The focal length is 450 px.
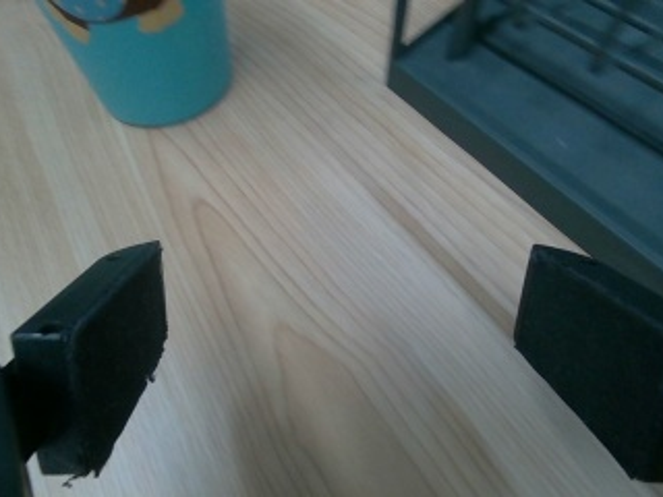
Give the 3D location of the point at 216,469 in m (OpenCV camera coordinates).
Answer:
(-0.030, 0.058, 0.115)

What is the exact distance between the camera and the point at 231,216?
0.16 meters

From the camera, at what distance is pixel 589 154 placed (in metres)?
0.15

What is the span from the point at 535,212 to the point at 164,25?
0.14 metres

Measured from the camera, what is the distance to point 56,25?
0.15 metres

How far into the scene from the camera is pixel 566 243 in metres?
0.15

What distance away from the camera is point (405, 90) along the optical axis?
188 millimetres

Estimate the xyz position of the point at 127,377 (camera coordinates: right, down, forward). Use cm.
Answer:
(-3.4, 2.2, 7.3)

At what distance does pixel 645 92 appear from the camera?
0.16 m

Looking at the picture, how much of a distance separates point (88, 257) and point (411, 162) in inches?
4.84

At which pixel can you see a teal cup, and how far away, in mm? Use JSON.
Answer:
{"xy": [148, 56], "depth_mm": 158}

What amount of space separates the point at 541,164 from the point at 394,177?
0.159 feet

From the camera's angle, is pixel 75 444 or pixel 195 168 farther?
pixel 195 168

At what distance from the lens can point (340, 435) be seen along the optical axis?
4.70 inches

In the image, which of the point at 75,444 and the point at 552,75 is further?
the point at 552,75

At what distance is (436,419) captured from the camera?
0.12 m

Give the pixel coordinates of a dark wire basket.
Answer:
(583, 133)

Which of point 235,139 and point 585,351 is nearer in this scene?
point 585,351

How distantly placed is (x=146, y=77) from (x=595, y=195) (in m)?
0.16
